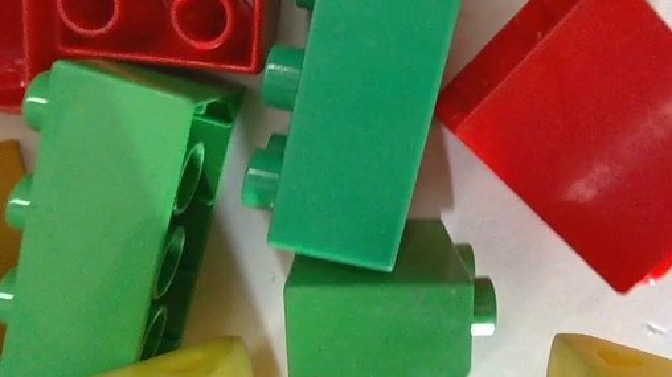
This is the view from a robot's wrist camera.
To place a cup beside the small green curved brick near column 378, row 360 on the side away from the red brick near column 602, row 123, should it go left or right of the small green curved brick near column 378, row 360 in the image?
Left
If the small green curved brick near column 378, row 360 is tapped gently on its right side as the camera sees it, so it shifts a bit, are the red brick near column 602, row 123 and the small green curved brick near column 378, row 360 closer together or further apart afterwards?
Further apart
Using top-left origin pixel coordinates, which of the long green brick near column 365, row 50 or the small green curved brick near column 378, row 360 has the minimum vertical coordinate?
The long green brick
Cropping away the upper part of the picture bit by bit, which of the red brick near column 602, row 123 or the small green curved brick near column 378, row 360 is the last to remain?
The small green curved brick
